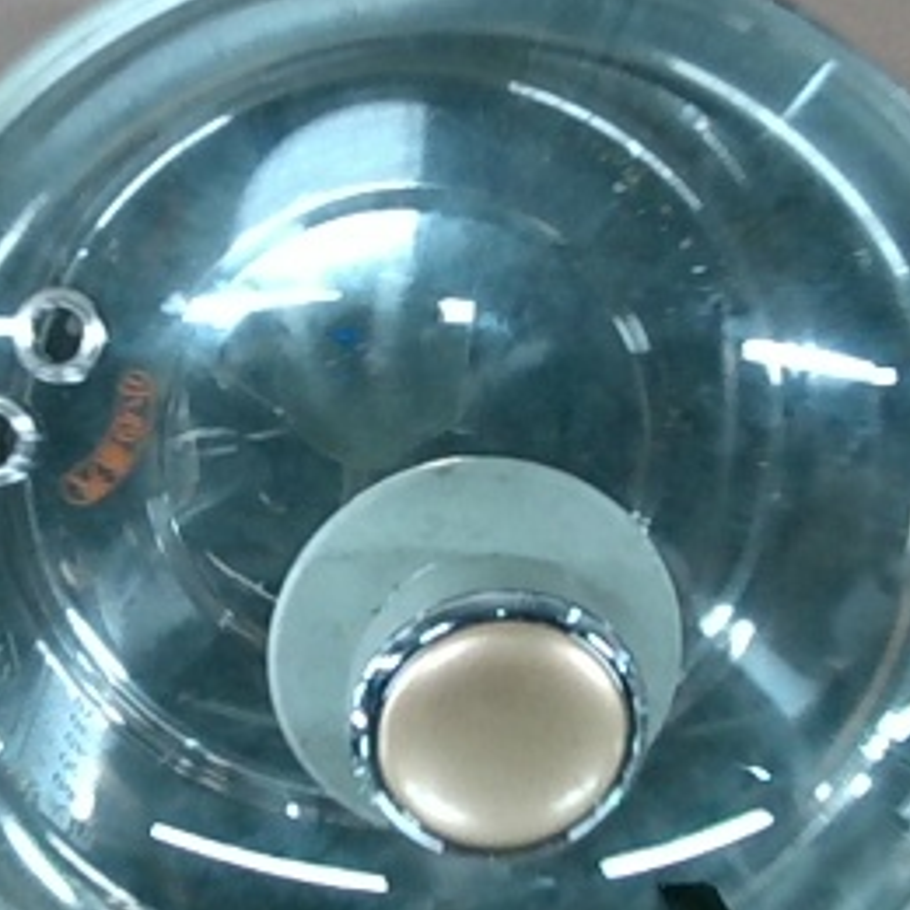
How wide must the gripper open to fit around the copper-topped knob? A rough figure will do.

4 centimeters.

What depth would a depth sensor at the camera report for the copper-topped knob? A rough figure will do.

20 centimeters.

